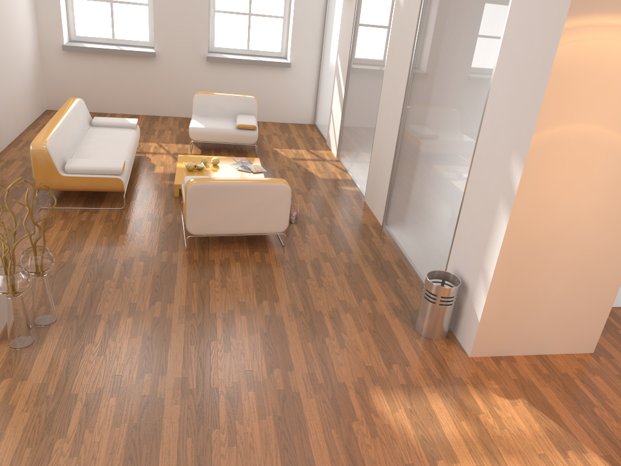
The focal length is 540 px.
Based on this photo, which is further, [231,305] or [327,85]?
[327,85]

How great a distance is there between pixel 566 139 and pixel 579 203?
1.51 feet

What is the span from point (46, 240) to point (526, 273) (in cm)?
391

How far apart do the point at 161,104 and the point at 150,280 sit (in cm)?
515

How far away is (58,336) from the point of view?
356cm

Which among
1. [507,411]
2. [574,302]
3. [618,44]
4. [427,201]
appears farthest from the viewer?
[427,201]

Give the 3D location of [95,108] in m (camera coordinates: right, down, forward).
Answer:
(-3.41, -1.98, 8.52)

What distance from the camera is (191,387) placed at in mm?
3256

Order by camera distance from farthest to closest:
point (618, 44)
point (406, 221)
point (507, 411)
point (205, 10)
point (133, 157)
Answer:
point (205, 10), point (133, 157), point (406, 221), point (507, 411), point (618, 44)

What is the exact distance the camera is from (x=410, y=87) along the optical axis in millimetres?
4996

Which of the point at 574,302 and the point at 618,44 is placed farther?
the point at 574,302

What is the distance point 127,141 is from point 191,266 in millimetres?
2450

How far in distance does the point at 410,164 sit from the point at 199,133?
3.28 meters

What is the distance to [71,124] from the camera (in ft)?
19.5

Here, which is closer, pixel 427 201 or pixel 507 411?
pixel 507 411

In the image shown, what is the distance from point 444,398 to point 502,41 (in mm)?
2298

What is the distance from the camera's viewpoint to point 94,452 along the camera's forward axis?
2762mm

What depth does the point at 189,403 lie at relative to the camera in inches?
123

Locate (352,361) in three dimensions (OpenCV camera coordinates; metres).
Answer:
(0.28, 0.87, 3.62)

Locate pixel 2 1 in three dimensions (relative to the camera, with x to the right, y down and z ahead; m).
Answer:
(-3.73, -2.81, 6.52)

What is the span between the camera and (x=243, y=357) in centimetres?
355

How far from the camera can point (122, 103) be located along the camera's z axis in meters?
8.57

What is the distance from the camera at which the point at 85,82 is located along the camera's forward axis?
27.3 ft
